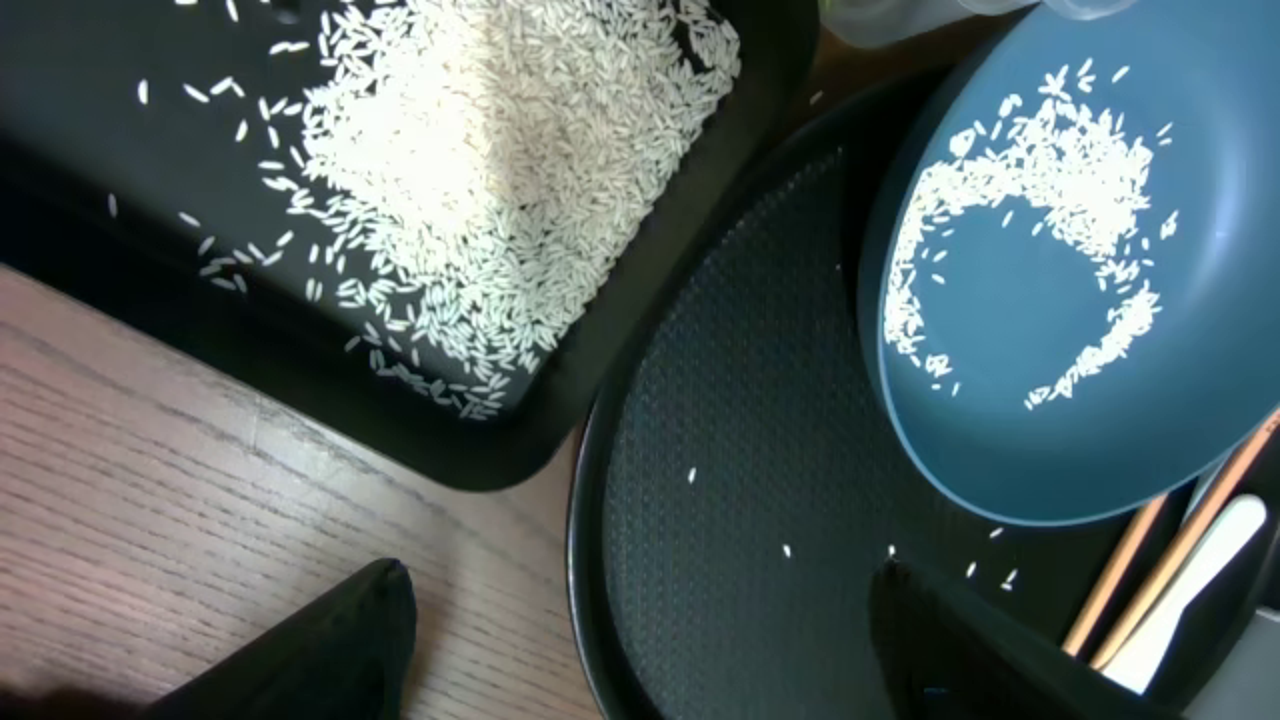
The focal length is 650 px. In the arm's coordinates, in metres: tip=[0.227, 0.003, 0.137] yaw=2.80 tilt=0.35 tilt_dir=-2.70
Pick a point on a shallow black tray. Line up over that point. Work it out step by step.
Shallow black tray: pixel (87, 149)
Where the gripper would land: (539, 373)
Gap right in the picture ≈ -0.130 m
Gap up in the picture ≈ 0.073 m
Picture right, in the arm's axes = (cos(yaw), sin(yaw)) = (cos(2.80), sin(2.80)) = (-0.942, 0.335)
Picture up, in the arm's axes = (-sin(yaw), cos(yaw)) = (-0.335, -0.942)
Move = gap right × picture right + gap up × picture up = -0.130 × (-0.942, 0.335) + 0.073 × (-0.335, -0.942) = (0.098, -0.112) m
New position = tip + move = (0.227, 0.003) + (0.098, -0.112) = (0.325, -0.109) m
Distance to move = √(0.098² + (-0.112)²) = 0.149 m
Lined up before the move (within 0.02 m)? 0.149 ≥ 0.02, so no
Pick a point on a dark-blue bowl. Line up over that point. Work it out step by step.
Dark-blue bowl: pixel (1055, 463)
Where the gripper would land: (539, 373)
Gap right in the picture ≈ 0.212 m
Gap up in the picture ≈ -0.044 m
Picture right, in the arm's axes = (cos(yaw), sin(yaw)) = (cos(2.80), sin(2.80)) = (-0.942, 0.335)
Picture up, in the arm's axes = (-sin(yaw), cos(yaw)) = (-0.335, -0.942)
Move = gap right × picture right + gap up × picture up = 0.212 × (-0.942, 0.335) + (-0.044) × (-0.335, -0.942) = (-0.185, 0.112) m
New position = tip + move = (0.227, 0.003) + (-0.185, 0.112) = (0.042, 0.115) m
Distance to move = √((-0.185)² + 0.112²) = 0.216 m
Lined up before the move (within 0.02 m)? 0.216 ≥ 0.02, so no
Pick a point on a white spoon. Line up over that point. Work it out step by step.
White spoon: pixel (1247, 509)
Where the gripper would land: (539, 373)
Gap right in the picture ≈ 0.341 m
Gap up in the picture ≈ -0.081 m
Picture right, in the arm's axes = (cos(yaw), sin(yaw)) = (cos(2.80), sin(2.80)) = (-0.942, 0.335)
Picture up, in the arm's axes = (-sin(yaw), cos(yaw)) = (-0.335, -0.942)
Move = gap right × picture right + gap up × picture up = 0.341 × (-0.942, 0.335) + (-0.081) × (-0.335, -0.942) = (-0.294, 0.191) m
New position = tip + move = (0.227, 0.003) + (-0.294, 0.191) = (-0.067, 0.194) m
Distance to move = √((-0.294)² + 0.191²) = 0.351 m
Lined up before the move (within 0.02 m)? 0.351 ≥ 0.02, so no
